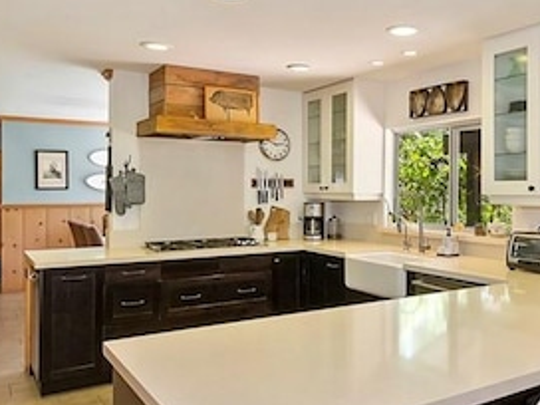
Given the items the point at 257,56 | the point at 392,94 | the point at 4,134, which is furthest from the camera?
the point at 4,134

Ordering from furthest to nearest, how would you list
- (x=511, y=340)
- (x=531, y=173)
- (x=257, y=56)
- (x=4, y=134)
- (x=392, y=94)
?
(x=4, y=134) > (x=392, y=94) > (x=257, y=56) > (x=531, y=173) > (x=511, y=340)

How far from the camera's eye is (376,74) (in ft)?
15.1

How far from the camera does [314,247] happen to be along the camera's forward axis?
4.83 meters

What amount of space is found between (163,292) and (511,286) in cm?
253

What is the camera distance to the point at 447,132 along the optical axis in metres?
4.46

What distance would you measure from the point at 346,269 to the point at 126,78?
2.32 m

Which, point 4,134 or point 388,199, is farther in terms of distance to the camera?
point 4,134

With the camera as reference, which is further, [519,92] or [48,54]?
[48,54]

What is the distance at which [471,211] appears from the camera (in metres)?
4.25

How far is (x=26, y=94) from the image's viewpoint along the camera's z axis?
691 cm

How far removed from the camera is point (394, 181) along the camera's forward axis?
4.98m

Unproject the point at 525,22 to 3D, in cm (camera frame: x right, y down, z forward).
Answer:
(135, -96, 293)

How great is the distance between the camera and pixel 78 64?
15.3 feet

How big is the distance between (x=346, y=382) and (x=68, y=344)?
123 inches

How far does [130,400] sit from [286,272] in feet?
9.91

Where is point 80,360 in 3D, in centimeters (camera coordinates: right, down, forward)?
(-120, 103, 426)

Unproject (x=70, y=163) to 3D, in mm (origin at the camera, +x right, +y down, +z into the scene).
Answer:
(-2707, -565, 9061)

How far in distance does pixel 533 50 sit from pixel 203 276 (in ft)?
9.18

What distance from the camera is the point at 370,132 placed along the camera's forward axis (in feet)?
15.9

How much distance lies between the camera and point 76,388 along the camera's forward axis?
14.1 feet

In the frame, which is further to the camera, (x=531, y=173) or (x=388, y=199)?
(x=388, y=199)

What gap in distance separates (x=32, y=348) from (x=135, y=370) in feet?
10.3
